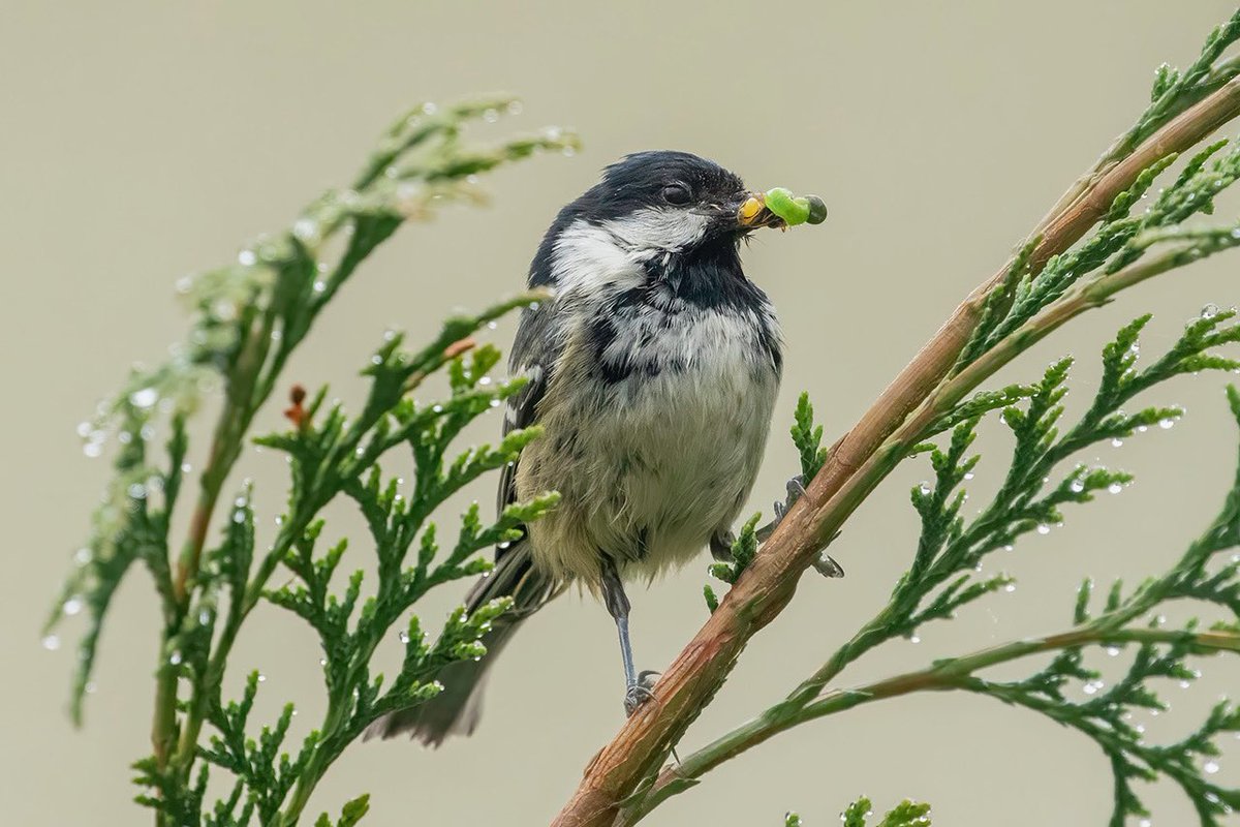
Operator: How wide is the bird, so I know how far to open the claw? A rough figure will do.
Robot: 4 centimetres
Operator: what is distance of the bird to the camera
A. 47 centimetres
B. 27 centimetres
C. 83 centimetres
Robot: B
